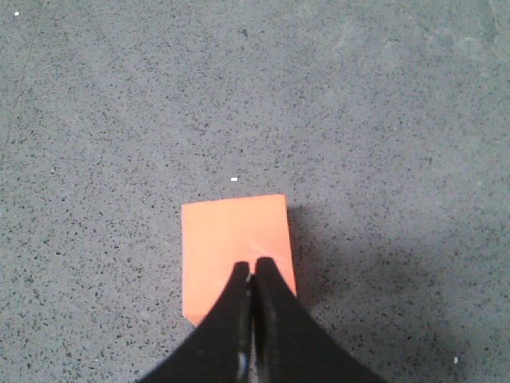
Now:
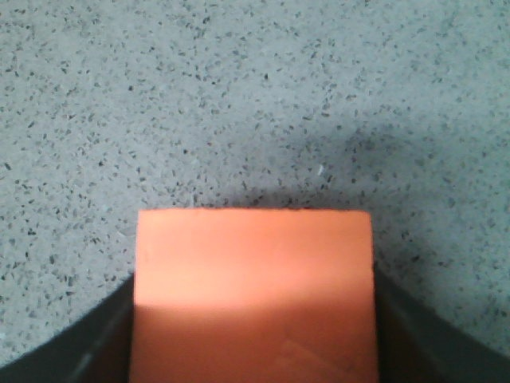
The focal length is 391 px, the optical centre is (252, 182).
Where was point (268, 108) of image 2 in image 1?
[244, 166]
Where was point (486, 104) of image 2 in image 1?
[367, 150]
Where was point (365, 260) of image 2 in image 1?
[280, 214]
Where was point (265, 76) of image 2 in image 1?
[241, 150]
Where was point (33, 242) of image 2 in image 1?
[118, 252]
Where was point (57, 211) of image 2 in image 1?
[130, 234]
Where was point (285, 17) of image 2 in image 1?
[249, 118]
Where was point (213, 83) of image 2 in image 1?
[212, 157]
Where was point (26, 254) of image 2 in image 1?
[114, 258]
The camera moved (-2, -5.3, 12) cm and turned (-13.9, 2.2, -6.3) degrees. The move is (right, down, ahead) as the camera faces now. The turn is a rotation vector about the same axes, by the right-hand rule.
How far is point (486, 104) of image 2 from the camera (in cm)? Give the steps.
Same point in image 1: (367, 150)
Lens distortion: small
Without the rotation = (367, 150) rotated by (13.9, -2.2, 6.3) degrees = (364, 65)
Parallax in x = 364 - 486 = -122 px
Pixels from centre = 364 - 252 = 112 px
Depth = (focal length · move right - pixels from centre · move ahead) / parallax = (391 · (-2) - 112 · 12) / (-122) = (-782 - 1344) / (-122) = -2126 / (-122) = 17.4 cm
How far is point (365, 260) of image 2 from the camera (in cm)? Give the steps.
Same point in image 1: (280, 214)
Lens distortion: small
Without the rotation = (280, 214) rotated by (13.9, -2.2, 6.3) degrees = (267, 121)
Parallax in y = 121 - 260 = -139 px
Pixels from centre = 121 - 182 = -61 px
Depth = (focal length · move down - pixels from centre · move ahead) / parallax = (391 · (-5.3) - (-61) · 12) / (-139) = (-2072.3 - (-732)) / (-139) = -1340.3 / (-139) = 9.6 cm
